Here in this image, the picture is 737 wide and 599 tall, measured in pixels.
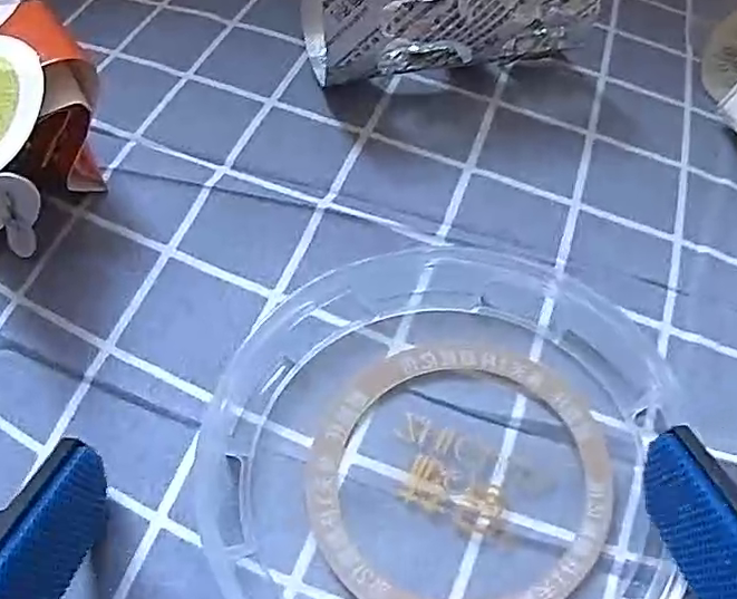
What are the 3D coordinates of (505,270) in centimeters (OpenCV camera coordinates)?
(2.9, -0.6, 14.5)

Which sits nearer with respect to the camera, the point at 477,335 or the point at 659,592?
the point at 659,592

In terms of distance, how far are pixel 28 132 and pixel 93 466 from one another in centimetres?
6.3

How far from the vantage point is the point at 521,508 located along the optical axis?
11.9 centimetres

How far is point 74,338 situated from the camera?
5.26 inches

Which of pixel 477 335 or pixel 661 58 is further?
pixel 661 58

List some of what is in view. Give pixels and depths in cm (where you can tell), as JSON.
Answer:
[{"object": "clear plastic lid", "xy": [443, 492]}, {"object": "silver blister foil", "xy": [454, 23], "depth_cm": 15.5}]

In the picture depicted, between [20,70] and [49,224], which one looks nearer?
[20,70]

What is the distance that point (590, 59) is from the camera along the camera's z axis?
0.608 ft

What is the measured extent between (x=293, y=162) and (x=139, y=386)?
65 mm

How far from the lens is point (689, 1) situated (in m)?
0.208

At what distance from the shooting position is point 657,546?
115 millimetres

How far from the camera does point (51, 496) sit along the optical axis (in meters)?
0.094

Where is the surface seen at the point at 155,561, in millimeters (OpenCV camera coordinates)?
(-38, 47, 112)

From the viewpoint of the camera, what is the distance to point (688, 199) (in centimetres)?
15.9

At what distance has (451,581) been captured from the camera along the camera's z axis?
11.2cm

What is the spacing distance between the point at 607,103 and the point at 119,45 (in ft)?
0.462
